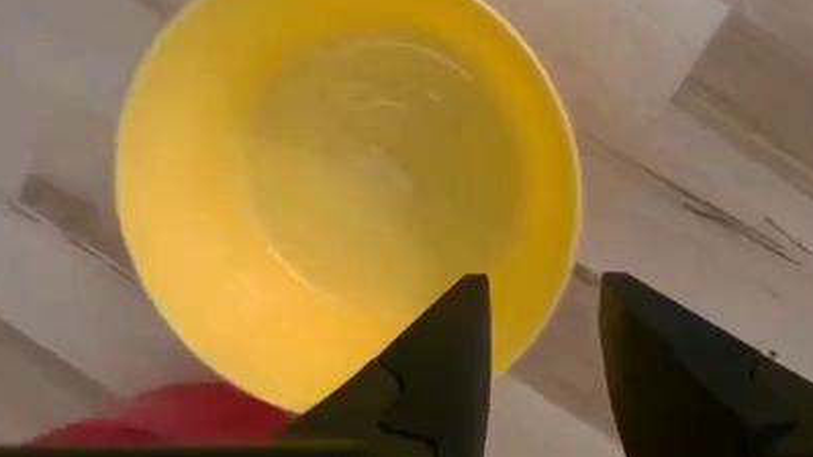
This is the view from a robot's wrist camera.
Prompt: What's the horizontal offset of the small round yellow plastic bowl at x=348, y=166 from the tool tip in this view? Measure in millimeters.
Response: Left by 58 mm.

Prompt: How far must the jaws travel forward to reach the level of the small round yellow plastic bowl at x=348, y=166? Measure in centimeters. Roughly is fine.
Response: 11 cm.

